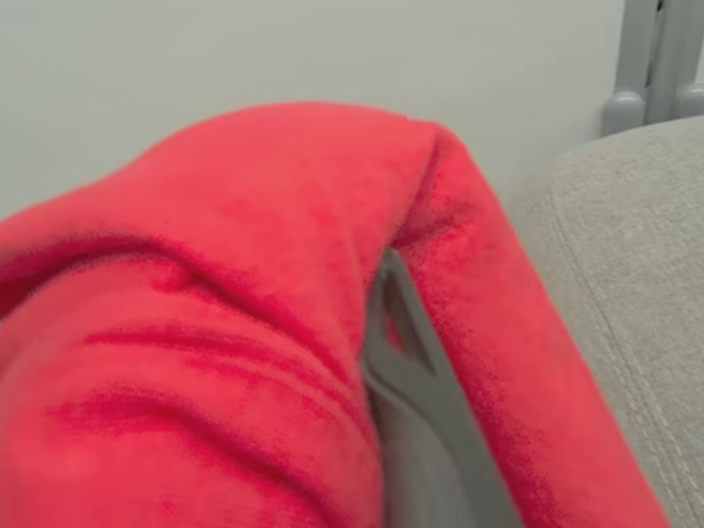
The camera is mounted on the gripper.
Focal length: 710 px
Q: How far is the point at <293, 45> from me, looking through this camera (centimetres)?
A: 64.4 centimetres
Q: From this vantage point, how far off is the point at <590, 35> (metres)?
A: 0.658 metres
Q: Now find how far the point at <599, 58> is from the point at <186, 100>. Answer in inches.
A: 15.7 inches
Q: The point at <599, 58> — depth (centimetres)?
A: 67.4 centimetres
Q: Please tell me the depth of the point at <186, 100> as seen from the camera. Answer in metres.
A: 0.670 metres
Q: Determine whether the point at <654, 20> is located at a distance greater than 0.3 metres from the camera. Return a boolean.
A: true
